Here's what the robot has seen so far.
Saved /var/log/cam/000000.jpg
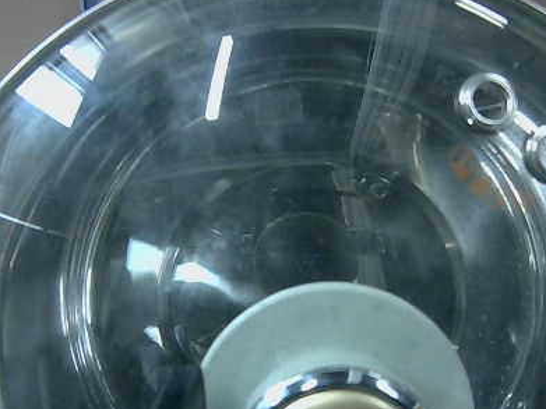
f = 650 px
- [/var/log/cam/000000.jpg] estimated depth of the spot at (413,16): 17.7 cm.
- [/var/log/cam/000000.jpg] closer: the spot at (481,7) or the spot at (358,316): The spot at (358,316).
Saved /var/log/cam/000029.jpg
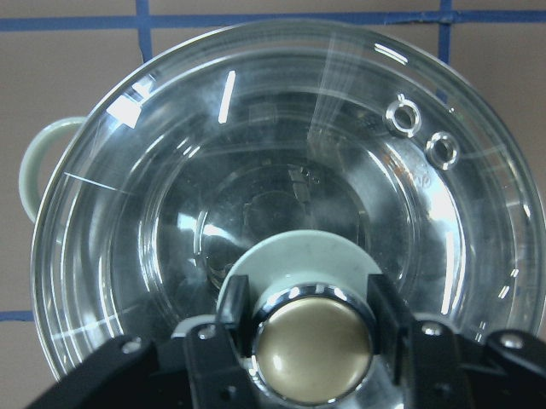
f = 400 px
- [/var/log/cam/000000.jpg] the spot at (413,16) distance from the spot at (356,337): 9.1 cm.
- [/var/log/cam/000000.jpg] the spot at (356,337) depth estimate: 14.0 cm.
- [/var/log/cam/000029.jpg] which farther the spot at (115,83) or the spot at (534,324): The spot at (115,83).
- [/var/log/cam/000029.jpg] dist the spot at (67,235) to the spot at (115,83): 17.8 cm.
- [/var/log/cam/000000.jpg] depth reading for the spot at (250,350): 14.7 cm.
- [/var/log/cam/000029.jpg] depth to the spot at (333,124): 19.8 cm.
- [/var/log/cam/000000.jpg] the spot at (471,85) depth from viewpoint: 17.1 cm.
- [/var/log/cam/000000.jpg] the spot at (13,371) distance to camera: 19.5 cm.
